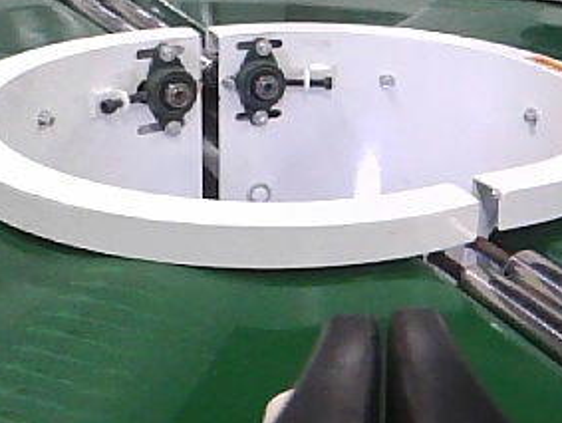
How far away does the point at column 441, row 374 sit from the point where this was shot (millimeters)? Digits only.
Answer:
98
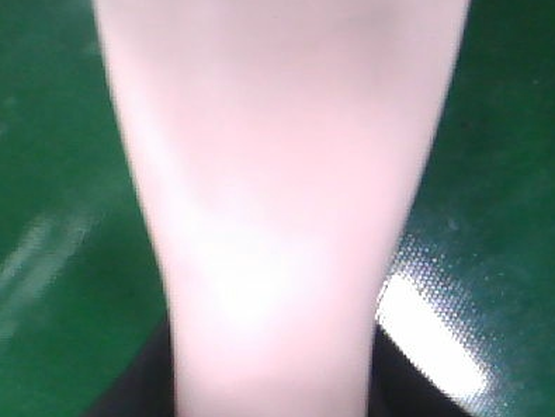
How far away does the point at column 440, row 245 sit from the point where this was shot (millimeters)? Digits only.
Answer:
159
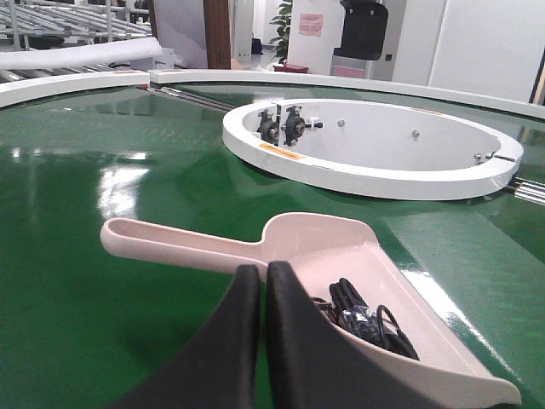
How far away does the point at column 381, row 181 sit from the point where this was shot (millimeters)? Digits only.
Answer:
609
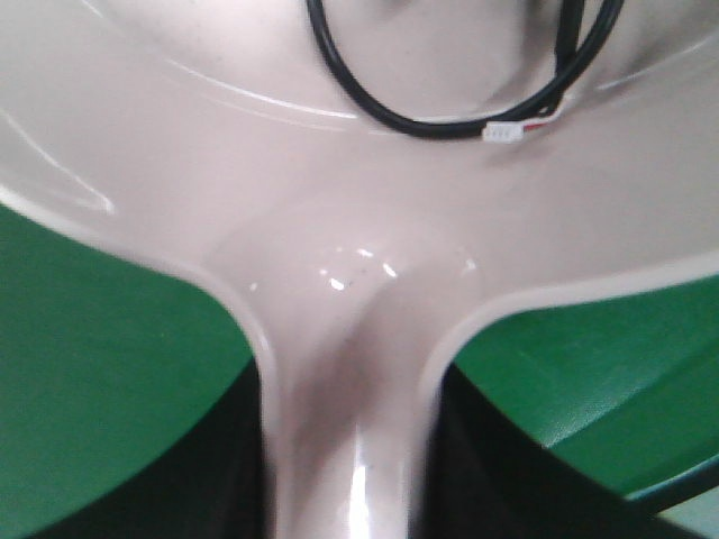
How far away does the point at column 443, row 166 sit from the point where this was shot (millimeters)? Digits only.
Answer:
130
